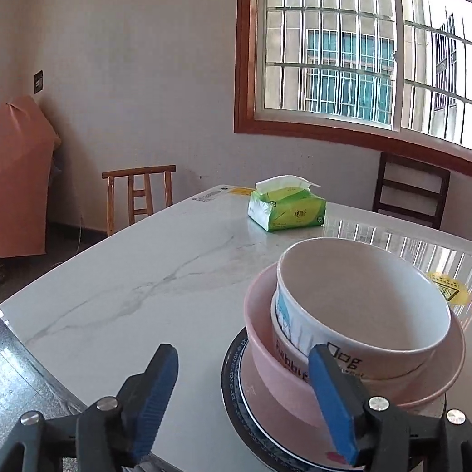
Prompt: What's the depth to the green tissue pack?
Response: 51.5 cm.

Prompt: distance camera the white bowl near (349, 296)
Response: 19.4 cm.

Prompt: What is the real-world size of the green tissue pack at its longest?
Response: 15.2 cm.

Prompt: What is the Euclidean distance between the green tissue pack near (283, 201) and the white bowl near (349, 296)?
Response: 35.6 cm.

